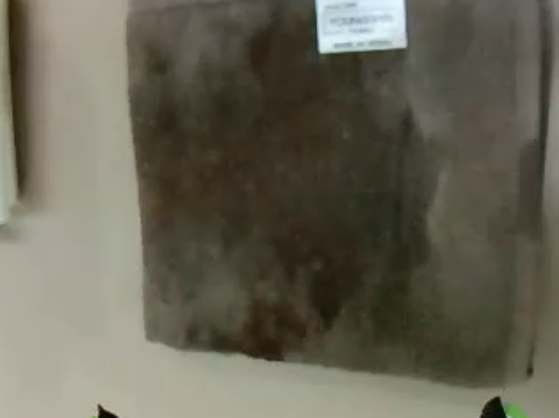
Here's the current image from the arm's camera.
(1) Compute the depth of the point at (36, 274) in camera coordinates. I need it in inches.
Solution: 12.2
(2) How much distance separates the camera from the point at (225, 32), in inches?
Solution: 9.4
(3) Depth of the point at (554, 132) from the viewer, in inches?
Solution: 8.4
(4) Camera distance of the point at (82, 285), in inches?
Solution: 11.8
(5) Report the point-to-point distance between the point at (225, 32) and the point at (205, 274). I need it in inches.
Solution: 3.8
(6) Is the separation between the point at (205, 274) and the camera under 17 inches? True or false?
Solution: true
(7) How far away does the point at (356, 56) sit from the point where this was shot, in inches?
Solution: 8.8
(8) How far is the point at (307, 9) from where the picture was taken, in inches?
Solution: 8.9
